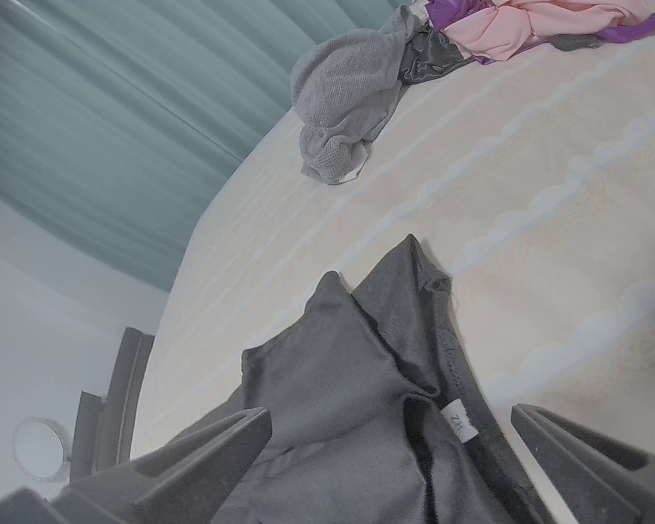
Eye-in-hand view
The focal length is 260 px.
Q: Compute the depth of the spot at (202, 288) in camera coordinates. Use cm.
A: 62.7cm
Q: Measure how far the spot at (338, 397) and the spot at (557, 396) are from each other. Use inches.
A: 5.2in
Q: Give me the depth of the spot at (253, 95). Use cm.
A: 131.6cm
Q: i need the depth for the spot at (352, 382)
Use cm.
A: 16.1cm
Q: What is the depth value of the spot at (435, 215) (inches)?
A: 7.1in
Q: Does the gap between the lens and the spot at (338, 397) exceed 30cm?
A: nope
